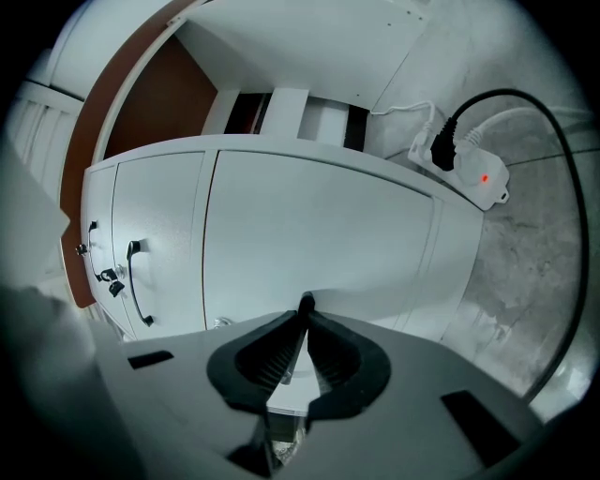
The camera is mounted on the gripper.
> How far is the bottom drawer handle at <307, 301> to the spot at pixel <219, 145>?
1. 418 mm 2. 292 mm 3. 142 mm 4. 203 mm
3
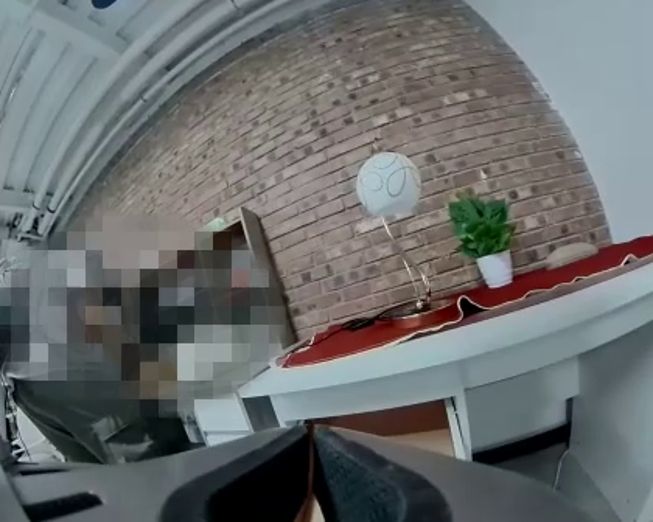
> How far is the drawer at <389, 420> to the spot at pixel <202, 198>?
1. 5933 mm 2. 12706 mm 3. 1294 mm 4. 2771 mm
3
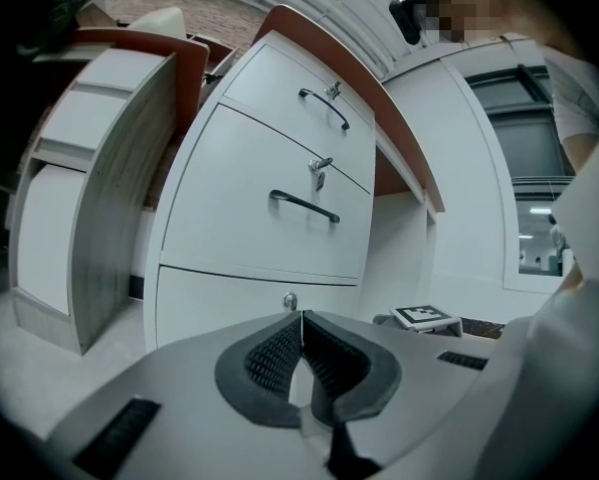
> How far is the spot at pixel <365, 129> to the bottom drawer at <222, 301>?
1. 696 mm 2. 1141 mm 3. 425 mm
3
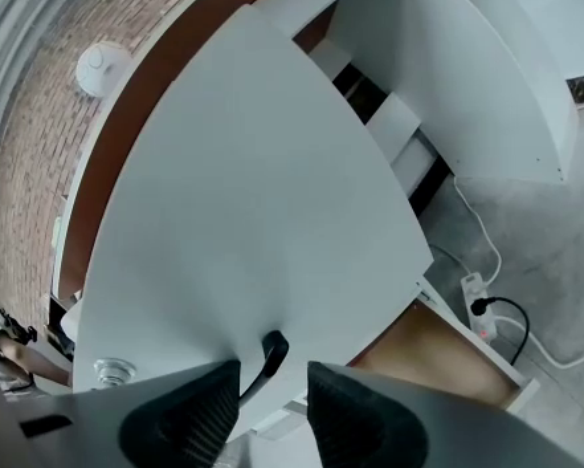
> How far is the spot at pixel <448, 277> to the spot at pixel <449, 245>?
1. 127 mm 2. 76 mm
1
